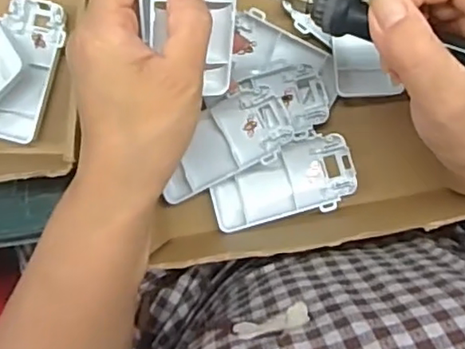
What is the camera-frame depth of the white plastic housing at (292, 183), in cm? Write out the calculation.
Edges: (211, 200), (354, 164)
Real size across the view ≈ 9.8 cm
Size in the image = √((354 - 211)² + (200 - 164)²) = 147 px
Focal length ≈ 590 px
Depth = focal length × real size / size in the image = 590 × 9.8 / 147 = 39.3 cm
